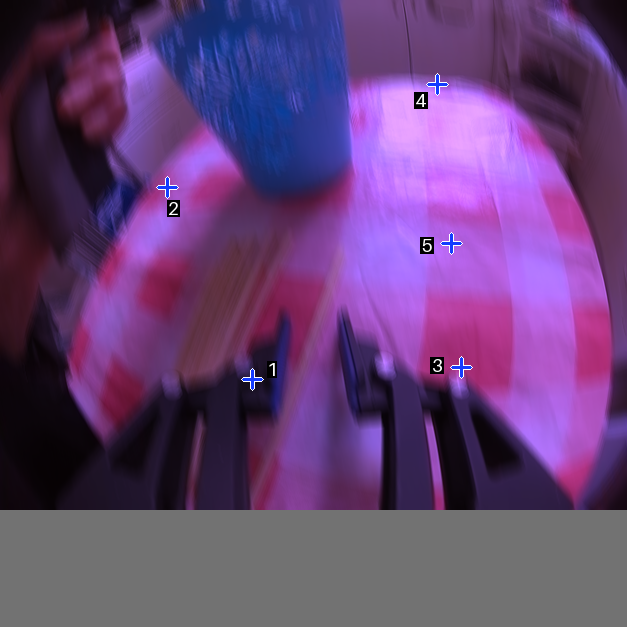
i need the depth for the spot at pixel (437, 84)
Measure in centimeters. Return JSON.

{"result_cm": 24.3}

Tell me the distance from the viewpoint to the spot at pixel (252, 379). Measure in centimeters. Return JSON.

{"result_cm": 7.1}

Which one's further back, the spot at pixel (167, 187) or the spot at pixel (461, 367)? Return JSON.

{"result": "spot at pixel (167, 187)"}

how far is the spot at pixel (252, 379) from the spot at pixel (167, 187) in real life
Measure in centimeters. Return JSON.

{"result_cm": 27.9}

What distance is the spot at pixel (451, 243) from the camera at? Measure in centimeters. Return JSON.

{"result_cm": 13.6}

